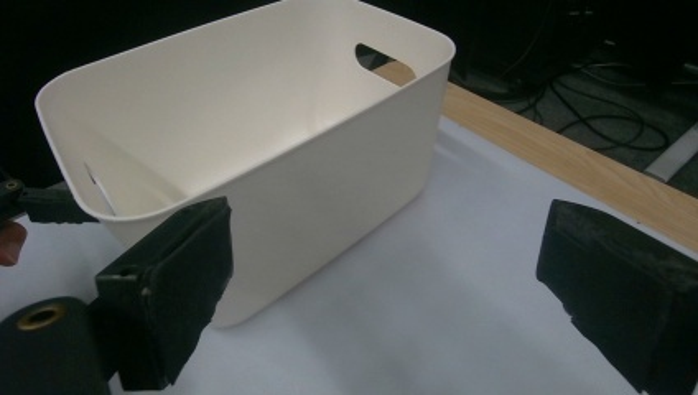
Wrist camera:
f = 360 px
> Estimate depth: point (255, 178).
About 0.6 ft
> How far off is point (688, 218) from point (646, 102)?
About 5.1 ft
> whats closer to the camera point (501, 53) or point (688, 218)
Point (688, 218)
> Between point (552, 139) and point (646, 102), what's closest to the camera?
Point (552, 139)
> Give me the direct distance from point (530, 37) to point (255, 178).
About 5.1 ft
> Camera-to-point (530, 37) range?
About 4.5 ft
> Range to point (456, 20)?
About 4.6 ft
